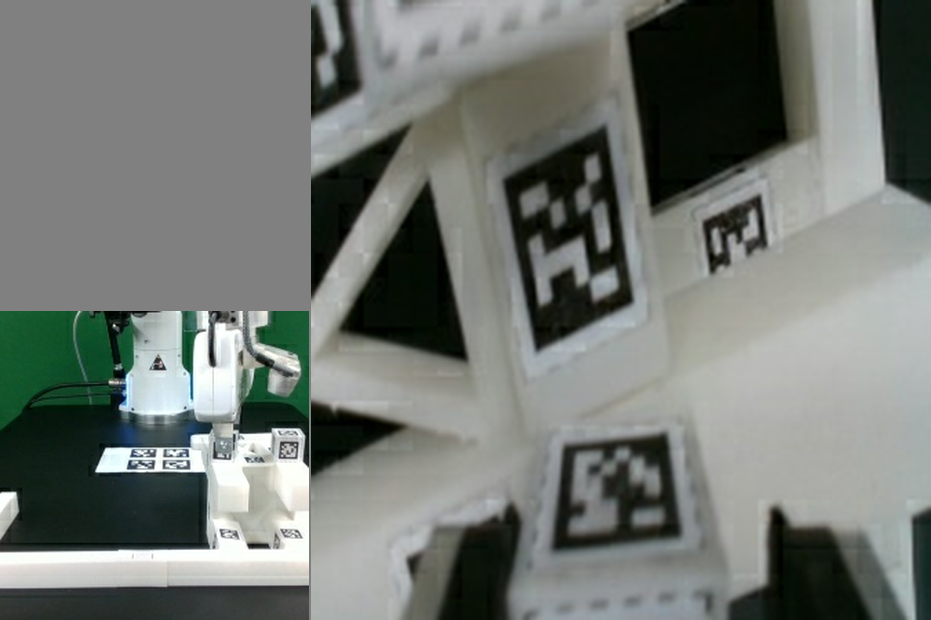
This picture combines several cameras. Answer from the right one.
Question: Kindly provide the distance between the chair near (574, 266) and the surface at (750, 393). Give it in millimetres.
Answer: approximately 38 mm

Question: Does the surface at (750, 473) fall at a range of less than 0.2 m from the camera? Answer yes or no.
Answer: yes

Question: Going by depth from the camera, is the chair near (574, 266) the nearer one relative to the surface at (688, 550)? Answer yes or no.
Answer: no

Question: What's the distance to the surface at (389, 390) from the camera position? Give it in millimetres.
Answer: approximately 104 mm

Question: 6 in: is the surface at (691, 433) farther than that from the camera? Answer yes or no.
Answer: no

